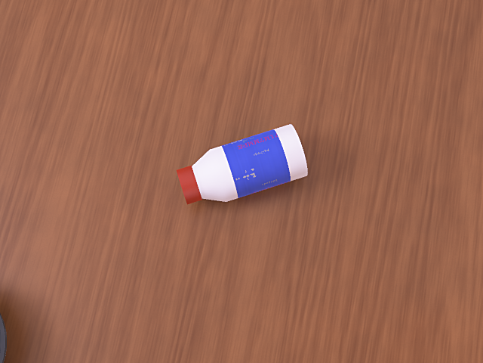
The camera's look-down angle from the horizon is 76 degrees.
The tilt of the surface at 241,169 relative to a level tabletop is 18 degrees.
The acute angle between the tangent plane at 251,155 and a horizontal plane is 4 degrees.
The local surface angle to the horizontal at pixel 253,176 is 40 degrees.
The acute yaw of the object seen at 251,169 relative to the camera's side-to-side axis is 18 degrees.
